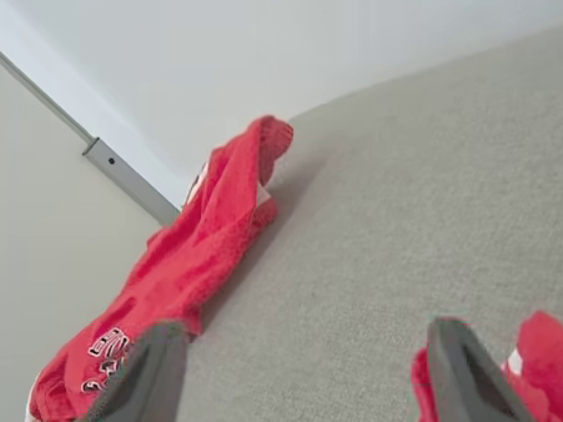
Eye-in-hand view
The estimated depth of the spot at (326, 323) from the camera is 11.5 in.
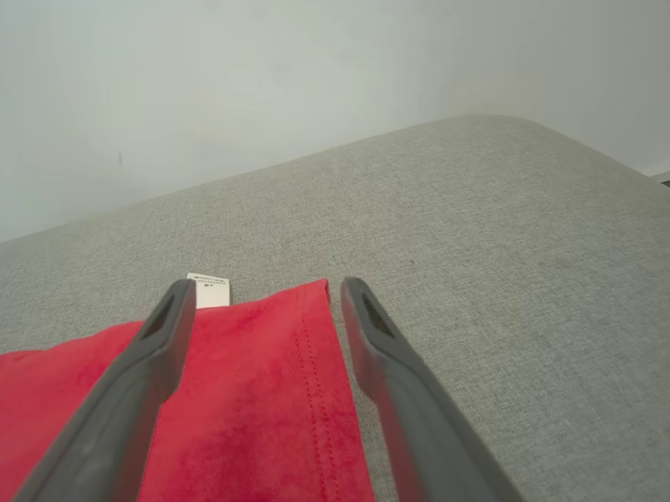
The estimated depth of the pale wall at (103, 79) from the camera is 15.5 in.
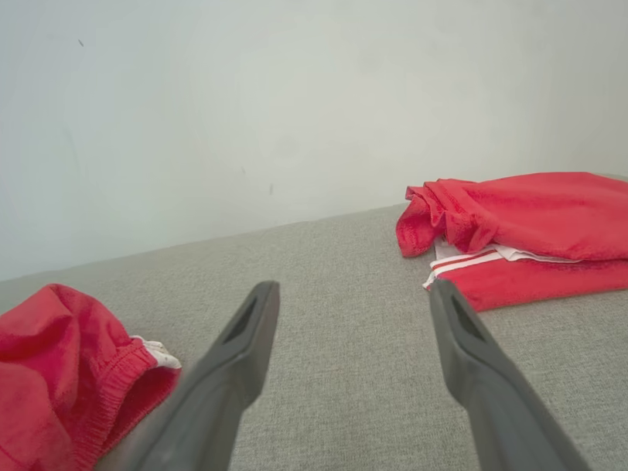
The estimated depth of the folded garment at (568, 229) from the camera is 9.4 in.
